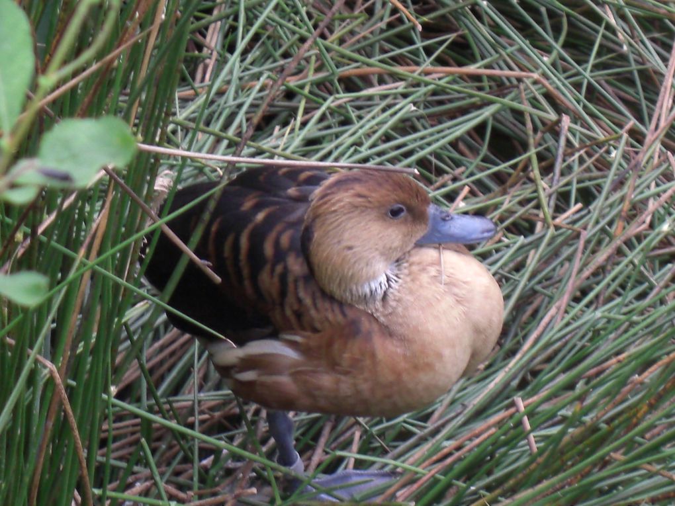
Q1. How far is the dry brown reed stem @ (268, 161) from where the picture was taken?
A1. 0.823 m.

